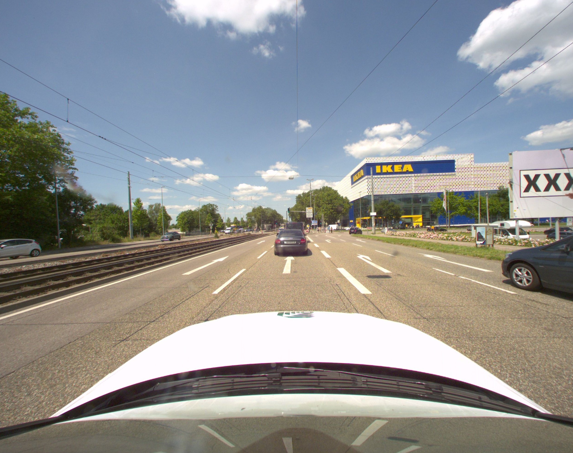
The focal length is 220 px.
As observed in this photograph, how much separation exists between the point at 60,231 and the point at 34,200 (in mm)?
4455

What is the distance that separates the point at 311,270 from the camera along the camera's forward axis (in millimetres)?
7829

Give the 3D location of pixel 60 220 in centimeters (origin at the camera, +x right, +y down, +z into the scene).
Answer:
(-2697, -72, 2740)

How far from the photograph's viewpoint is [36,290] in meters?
6.18

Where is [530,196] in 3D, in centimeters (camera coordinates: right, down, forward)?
(1552, -187, 1369)

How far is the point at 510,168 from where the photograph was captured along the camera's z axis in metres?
14.0

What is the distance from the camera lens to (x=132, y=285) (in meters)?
6.29

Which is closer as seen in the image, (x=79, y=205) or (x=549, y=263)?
(x=549, y=263)

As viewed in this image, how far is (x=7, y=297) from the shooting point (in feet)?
18.2

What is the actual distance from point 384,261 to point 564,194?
14472 mm

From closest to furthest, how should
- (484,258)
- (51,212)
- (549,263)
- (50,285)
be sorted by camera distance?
1. (549,263)
2. (50,285)
3. (484,258)
4. (51,212)

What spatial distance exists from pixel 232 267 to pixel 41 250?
62.9 ft

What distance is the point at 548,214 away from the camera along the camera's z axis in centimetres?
1362

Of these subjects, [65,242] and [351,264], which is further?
[65,242]

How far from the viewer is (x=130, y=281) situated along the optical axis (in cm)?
682

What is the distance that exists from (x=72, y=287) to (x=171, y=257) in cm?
572

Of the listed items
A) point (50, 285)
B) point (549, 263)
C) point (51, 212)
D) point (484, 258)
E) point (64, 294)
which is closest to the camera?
point (549, 263)

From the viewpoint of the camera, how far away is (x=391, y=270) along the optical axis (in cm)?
759

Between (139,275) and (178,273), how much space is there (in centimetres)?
120

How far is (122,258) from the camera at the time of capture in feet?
48.5

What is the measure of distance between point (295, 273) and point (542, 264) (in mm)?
6078

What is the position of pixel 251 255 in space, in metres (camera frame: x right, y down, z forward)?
(-1.93, 1.59, 12.34)

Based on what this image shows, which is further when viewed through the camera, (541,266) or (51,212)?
(51,212)
